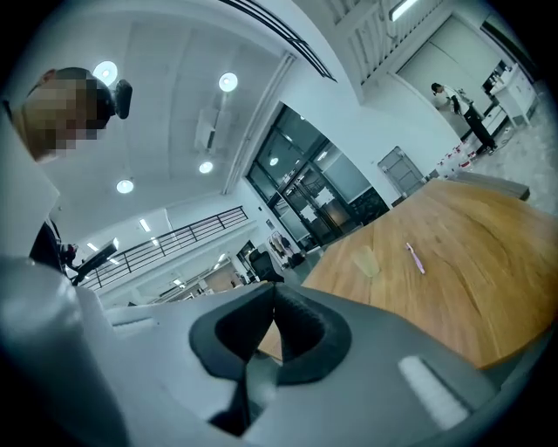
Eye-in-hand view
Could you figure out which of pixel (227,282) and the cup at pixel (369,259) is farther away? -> pixel (227,282)
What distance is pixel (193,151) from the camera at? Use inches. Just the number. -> 152.9
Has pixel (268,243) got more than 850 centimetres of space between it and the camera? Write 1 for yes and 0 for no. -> 0
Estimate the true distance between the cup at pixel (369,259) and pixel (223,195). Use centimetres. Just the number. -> 618.8
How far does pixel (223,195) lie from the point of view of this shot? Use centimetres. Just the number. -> 577.6
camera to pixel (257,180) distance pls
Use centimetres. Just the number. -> 528.9
